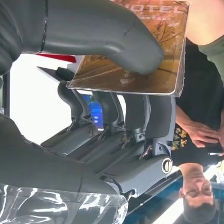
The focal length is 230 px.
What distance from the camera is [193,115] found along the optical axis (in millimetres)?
1137

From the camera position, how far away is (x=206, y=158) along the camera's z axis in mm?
1129

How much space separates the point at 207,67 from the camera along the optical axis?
3.502ft

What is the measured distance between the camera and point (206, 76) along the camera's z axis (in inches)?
42.38

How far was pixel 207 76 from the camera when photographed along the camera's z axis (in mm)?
1074

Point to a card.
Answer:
(172, 41)

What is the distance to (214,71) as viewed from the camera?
3.495ft

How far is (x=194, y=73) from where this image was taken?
1.097m
